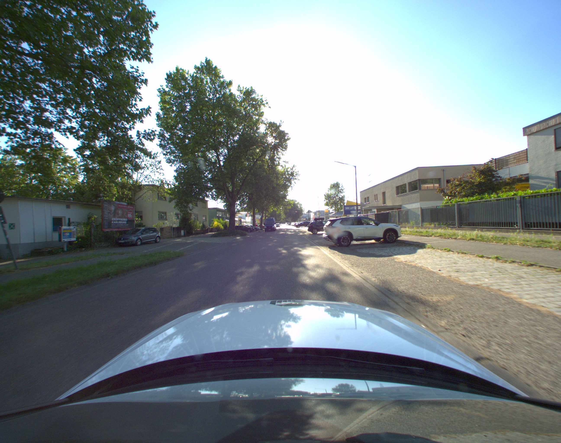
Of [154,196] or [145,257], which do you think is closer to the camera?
[145,257]

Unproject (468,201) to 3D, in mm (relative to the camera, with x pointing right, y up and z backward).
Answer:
(13321, 1377, -15170)

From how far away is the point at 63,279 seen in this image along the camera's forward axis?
531cm

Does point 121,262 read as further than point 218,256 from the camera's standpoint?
No

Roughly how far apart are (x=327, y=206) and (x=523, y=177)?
5316 cm

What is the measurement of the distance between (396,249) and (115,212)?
22.1m

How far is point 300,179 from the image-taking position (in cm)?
5179

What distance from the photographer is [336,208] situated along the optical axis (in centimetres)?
7015

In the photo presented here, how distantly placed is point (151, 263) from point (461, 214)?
19.8 m

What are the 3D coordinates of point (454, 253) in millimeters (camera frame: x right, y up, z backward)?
(6130, -1185, -7574)

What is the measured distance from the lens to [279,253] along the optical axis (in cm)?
970

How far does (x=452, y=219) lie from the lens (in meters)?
16.3

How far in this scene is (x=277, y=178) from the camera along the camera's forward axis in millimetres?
31467

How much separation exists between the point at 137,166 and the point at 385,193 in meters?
37.7

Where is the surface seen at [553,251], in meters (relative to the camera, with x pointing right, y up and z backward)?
(8.30, -0.94, -6.47)

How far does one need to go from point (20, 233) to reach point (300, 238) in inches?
755

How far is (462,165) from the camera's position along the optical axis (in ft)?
90.5

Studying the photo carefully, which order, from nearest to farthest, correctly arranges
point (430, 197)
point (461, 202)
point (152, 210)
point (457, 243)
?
point (457, 243), point (461, 202), point (430, 197), point (152, 210)

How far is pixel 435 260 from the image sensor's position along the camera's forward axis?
255 inches

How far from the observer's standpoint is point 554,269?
193 inches

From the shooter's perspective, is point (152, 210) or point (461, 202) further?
point (152, 210)

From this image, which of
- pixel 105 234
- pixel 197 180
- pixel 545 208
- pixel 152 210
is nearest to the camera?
pixel 545 208

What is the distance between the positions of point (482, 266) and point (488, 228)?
35.9 ft
